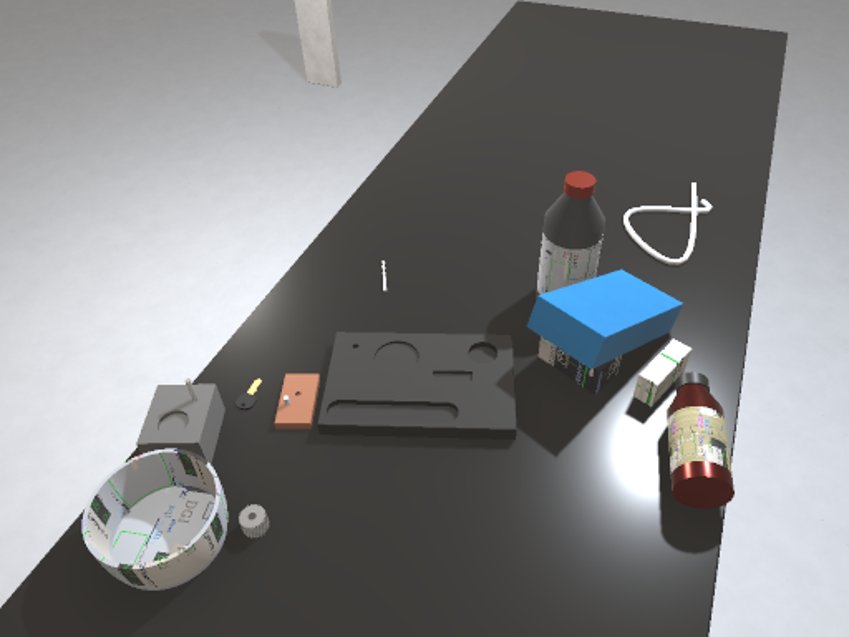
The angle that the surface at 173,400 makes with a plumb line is 90°.
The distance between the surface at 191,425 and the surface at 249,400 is 7.7 cm.
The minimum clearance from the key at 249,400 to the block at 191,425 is 1.1 cm.
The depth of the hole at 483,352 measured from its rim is 0.7 cm.
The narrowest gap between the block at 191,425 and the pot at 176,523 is 1.2 cm.
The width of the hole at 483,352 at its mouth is 3.1 cm.
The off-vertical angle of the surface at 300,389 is 89°.
